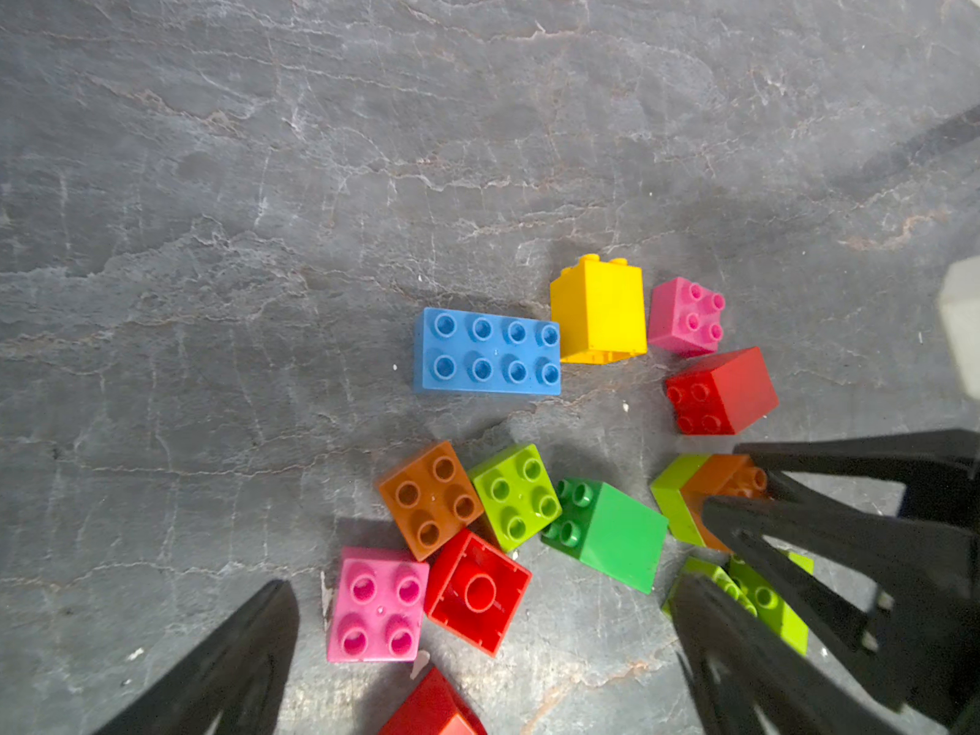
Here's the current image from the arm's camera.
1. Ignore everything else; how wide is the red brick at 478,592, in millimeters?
37 millimeters
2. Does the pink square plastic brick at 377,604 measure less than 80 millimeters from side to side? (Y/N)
Y
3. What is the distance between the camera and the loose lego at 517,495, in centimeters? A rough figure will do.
17 centimeters
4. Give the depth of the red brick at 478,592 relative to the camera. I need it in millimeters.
161 millimeters
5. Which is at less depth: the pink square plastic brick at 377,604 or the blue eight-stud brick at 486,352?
the pink square plastic brick
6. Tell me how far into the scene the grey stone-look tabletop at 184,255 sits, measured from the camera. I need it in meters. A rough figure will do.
0.16 meters
